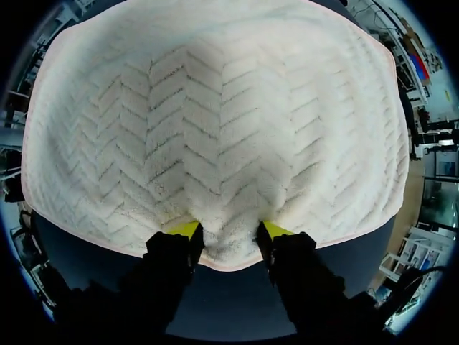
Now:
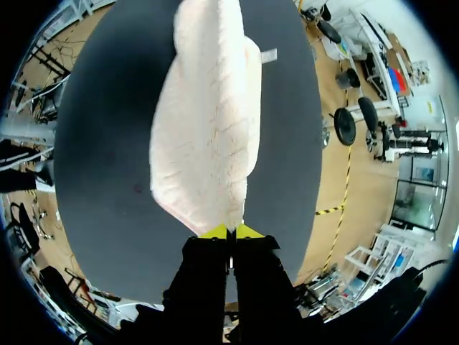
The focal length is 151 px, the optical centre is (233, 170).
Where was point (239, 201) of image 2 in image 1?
moved
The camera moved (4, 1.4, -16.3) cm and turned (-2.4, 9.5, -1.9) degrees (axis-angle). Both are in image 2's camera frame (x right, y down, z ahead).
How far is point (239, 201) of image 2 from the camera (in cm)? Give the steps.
Same point in image 1: it moved, so can't triangulate
Depth by eye: about 10.6 cm
